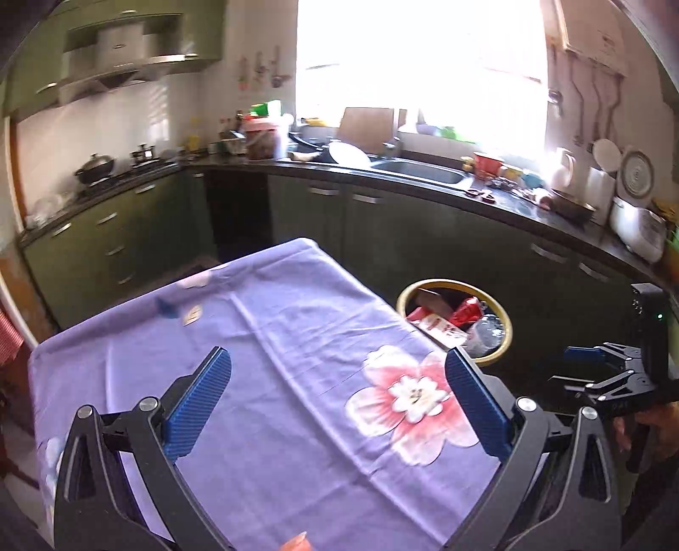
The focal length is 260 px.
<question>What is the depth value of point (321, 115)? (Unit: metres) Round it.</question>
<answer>Approx. 1.40m.</answer>
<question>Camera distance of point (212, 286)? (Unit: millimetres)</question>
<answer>Approx. 411mm.</answer>
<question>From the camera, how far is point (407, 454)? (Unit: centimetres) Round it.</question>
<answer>Approx. 21cm.</answer>
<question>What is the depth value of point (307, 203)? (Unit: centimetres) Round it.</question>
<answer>Approx. 101cm.</answer>
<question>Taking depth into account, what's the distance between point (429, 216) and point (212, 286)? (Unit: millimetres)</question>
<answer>Approx. 635mm.</answer>
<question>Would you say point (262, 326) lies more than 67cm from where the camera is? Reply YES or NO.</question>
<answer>NO.</answer>
